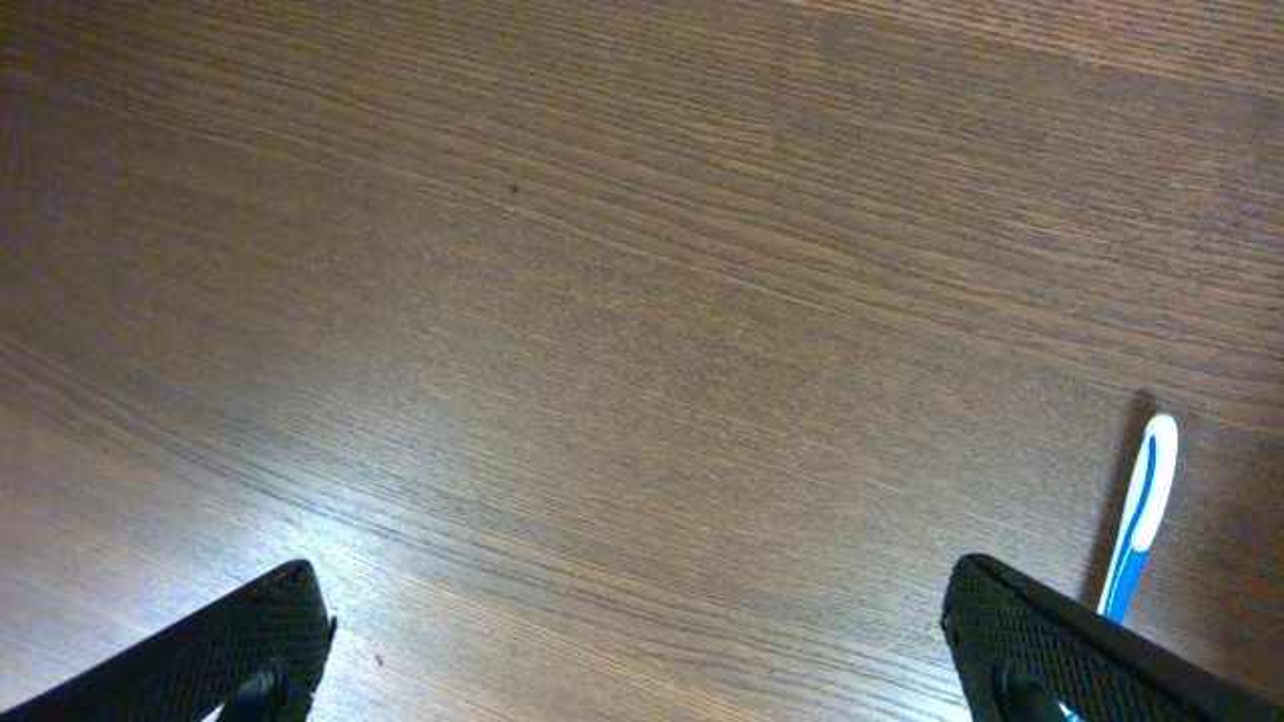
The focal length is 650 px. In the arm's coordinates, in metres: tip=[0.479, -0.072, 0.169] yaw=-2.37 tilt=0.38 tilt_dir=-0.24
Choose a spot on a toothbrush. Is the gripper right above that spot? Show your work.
Toothbrush: at (1156, 458)
Spot straight below the gripper: (731, 389)
Gap right in the picture ≈ 0.153 m
Gap up in the picture ≈ -0.016 m
Picture right, in the arm's axes = (cos(yaw), sin(yaw)) = (cos(-2.37), sin(-2.37)) = (-0.717, -0.697)
Picture up, in the arm's axes = (-sin(yaw), cos(yaw)) = (0.697, -0.717)
Move = gap right × picture right + gap up × picture up = 0.153 × (-0.717, -0.697) + (-0.016) × (0.697, -0.717) = (-0.121, -0.095) m
Target = tip + move = (0.479, -0.072) + (-0.121, -0.095) = (0.358, -0.167) m
Length of the move = √((-0.121)² + (-0.095)²) = 0.154 m
Lined up (within 0.02 m)? 0.154 ≥ 0.02, so no
